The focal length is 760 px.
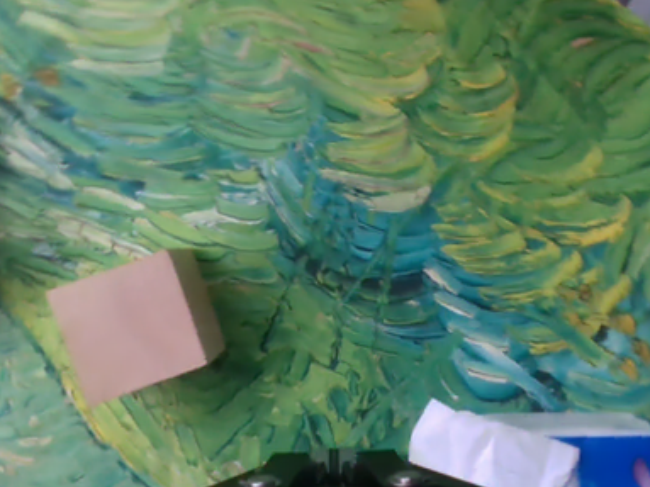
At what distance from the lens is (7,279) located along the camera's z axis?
0.424 meters

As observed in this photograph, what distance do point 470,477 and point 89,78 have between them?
29.2 centimetres

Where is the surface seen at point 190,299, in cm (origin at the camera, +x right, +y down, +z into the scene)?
(-6.6, 2.7, 37.7)

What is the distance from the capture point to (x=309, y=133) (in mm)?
424

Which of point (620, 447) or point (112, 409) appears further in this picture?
point (112, 409)

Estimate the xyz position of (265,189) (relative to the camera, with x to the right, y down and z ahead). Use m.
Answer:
(-0.033, -0.030, 0.423)

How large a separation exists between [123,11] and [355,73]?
5.19 inches

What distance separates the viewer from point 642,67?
421mm

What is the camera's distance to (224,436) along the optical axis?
423mm

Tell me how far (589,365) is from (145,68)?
0.294 m

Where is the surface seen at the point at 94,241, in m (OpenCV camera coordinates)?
(-0.127, -0.001, 0.426)

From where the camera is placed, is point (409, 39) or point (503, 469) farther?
point (409, 39)

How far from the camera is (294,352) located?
423 mm

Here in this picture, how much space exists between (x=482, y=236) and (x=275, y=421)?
153 mm

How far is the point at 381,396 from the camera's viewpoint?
42.1 centimetres

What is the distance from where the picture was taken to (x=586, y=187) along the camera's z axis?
16.51 inches

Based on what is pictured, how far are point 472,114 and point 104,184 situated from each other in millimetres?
206

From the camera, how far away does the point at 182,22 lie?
16.75 inches

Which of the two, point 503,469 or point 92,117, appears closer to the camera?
point 503,469

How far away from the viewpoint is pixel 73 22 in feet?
1.400

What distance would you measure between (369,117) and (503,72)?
0.078 metres
